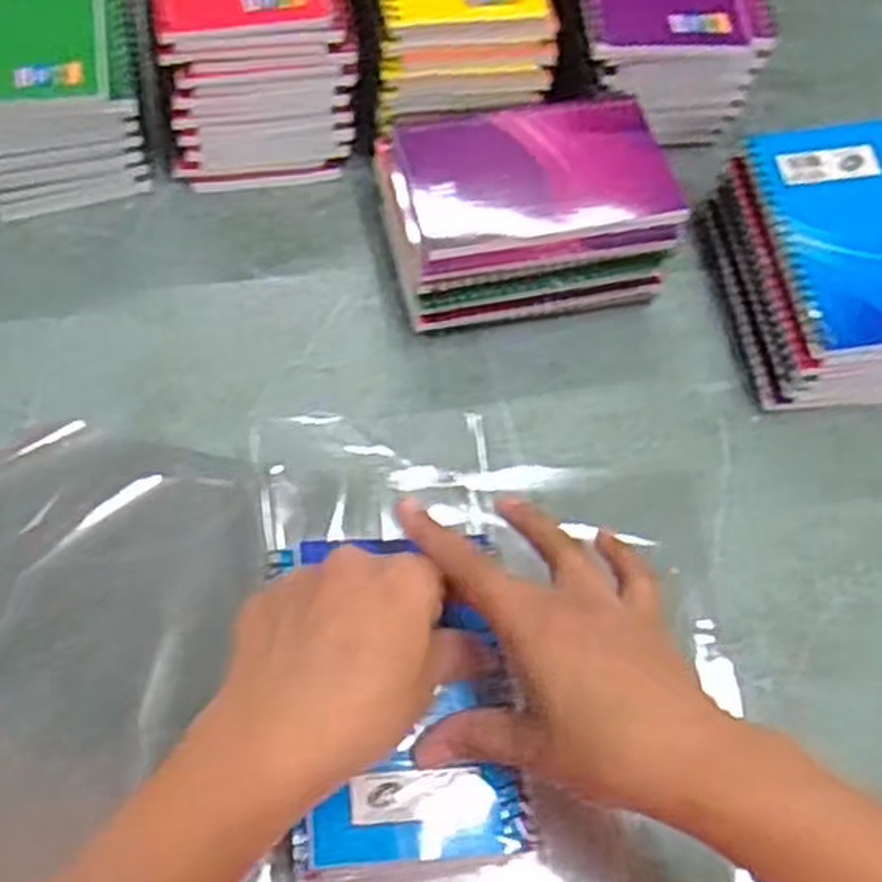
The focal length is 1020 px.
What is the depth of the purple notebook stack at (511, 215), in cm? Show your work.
Endpoints: (385, 245), (686, 199)
True span ≈ 15.6 cm
Span in pixels = √((686 − 385)² + (245 − 199)²) = 304 px
Depth = focal length × true span / span in pixels = 1020 × 15.6 / 304 = 52.3 cm
